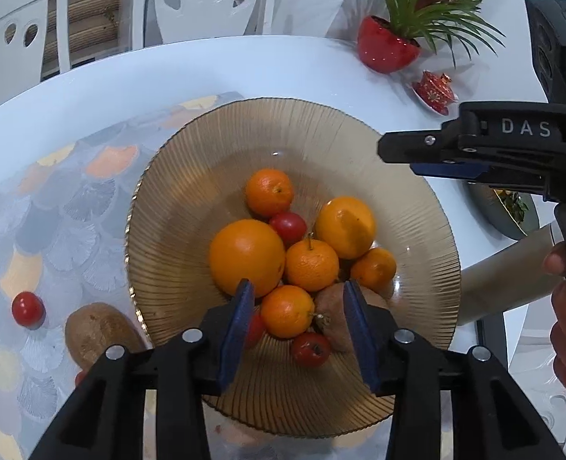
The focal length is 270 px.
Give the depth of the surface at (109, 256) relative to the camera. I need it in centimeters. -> 18.6 centimeters
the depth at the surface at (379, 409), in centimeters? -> 14.0 centimeters
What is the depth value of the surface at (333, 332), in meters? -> 0.180 meters
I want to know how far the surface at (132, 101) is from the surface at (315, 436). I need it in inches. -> 15.0 inches
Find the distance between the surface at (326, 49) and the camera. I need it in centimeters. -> 49.1 centimeters
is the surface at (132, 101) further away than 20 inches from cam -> no
